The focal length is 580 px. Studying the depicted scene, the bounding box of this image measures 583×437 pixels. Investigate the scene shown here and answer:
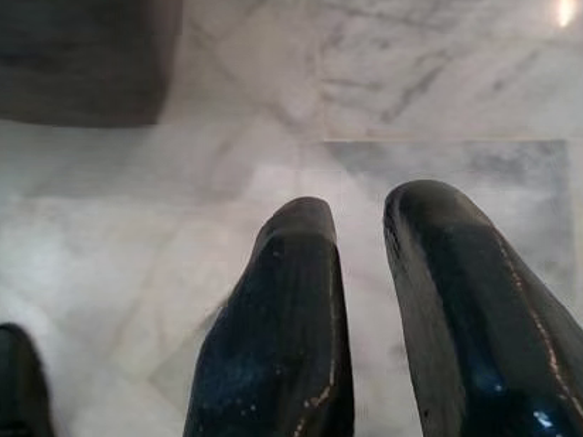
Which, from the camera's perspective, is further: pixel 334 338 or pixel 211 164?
pixel 211 164

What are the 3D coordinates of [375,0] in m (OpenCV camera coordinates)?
(0.097, -0.252, 0.647)

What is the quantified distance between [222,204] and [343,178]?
5.45 inches

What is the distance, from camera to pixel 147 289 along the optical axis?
62.7 centimetres

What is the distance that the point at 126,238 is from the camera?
630mm

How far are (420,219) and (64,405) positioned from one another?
2.082ft

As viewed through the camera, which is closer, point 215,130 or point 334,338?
point 334,338

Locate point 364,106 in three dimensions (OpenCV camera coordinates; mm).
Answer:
(83, -129, 650)

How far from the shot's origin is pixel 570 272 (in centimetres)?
64.6

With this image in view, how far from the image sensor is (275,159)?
0.64 m

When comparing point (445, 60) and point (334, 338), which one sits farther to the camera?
point (445, 60)

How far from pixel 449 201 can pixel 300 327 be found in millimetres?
33

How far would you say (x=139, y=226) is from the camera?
631mm

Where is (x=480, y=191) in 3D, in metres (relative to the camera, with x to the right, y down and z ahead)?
(0.212, -0.031, 0.648)

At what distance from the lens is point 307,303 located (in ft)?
0.22

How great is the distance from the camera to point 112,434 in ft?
2.05

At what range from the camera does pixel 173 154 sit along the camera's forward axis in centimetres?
63.4

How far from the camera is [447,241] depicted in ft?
0.24

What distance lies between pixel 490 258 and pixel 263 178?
1.890ft

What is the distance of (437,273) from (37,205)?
2.071 ft

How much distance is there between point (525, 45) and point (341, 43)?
0.21 m
